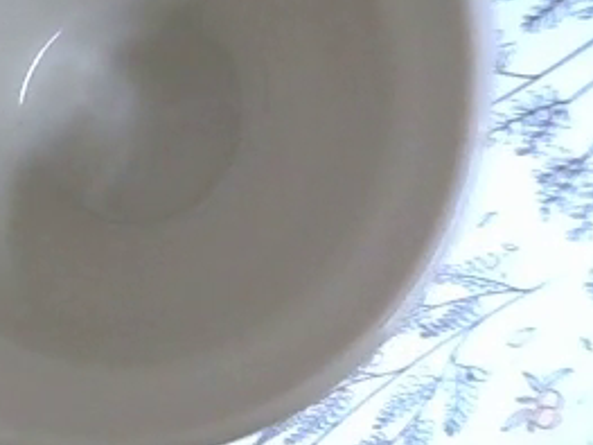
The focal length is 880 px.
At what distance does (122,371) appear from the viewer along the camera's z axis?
0.097 meters

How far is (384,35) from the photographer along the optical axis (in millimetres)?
113

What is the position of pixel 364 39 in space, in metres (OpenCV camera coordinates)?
(0.008, -0.024, 0.116)

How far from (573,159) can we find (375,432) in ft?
0.241

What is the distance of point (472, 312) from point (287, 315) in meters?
0.105

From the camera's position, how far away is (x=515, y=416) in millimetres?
206

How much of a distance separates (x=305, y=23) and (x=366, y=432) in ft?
0.355

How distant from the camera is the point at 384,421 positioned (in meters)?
0.202

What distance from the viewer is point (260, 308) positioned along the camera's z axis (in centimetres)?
10.7

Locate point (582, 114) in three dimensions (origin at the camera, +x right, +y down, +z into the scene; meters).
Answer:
(0.061, -0.024, 0.200)

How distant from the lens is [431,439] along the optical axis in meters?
0.204

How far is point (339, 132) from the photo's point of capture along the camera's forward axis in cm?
12.0

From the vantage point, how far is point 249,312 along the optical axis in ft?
0.351

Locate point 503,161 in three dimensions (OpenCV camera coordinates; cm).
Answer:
(4.4, -1.3, 19.9)

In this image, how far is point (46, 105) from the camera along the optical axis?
132 mm
